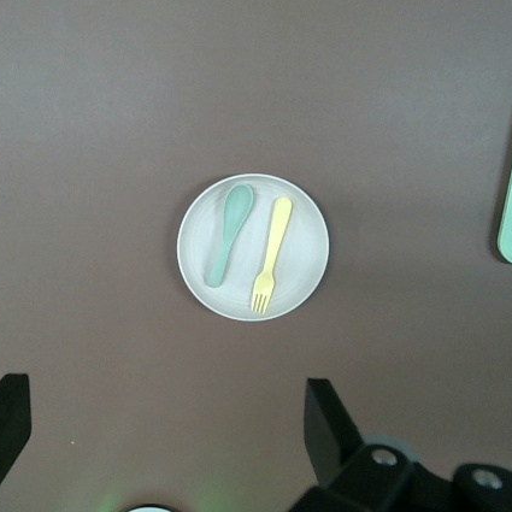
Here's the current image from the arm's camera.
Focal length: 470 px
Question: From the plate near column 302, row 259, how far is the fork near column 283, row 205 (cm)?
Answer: Close to 7.9cm.

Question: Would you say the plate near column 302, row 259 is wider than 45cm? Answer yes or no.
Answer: No.

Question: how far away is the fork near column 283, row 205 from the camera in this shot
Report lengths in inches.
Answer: I'd estimate 24.4in.

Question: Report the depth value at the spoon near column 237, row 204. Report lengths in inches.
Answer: Maybe 24.4in.

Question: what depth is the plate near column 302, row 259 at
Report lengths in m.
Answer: 0.633m.

